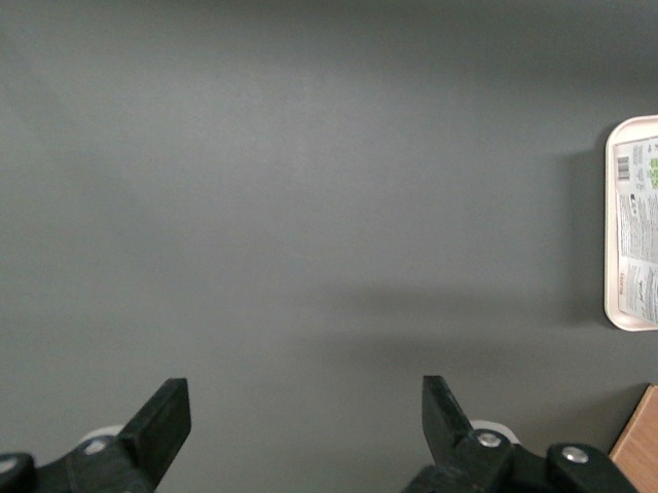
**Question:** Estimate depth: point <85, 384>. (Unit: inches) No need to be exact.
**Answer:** 22 in from the camera.

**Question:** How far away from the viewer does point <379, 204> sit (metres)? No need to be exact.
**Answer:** The camera is 0.51 m from point <379, 204>.

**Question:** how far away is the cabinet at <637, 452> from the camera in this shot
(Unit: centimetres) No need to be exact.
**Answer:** The depth is 51 cm.

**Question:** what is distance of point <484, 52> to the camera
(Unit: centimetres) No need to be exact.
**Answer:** Point <484, 52> sits about 48 cm away.

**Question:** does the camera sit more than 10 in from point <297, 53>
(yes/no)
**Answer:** Yes.

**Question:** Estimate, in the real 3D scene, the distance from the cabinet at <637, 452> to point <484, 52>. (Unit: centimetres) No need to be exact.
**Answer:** Approximately 54 cm.

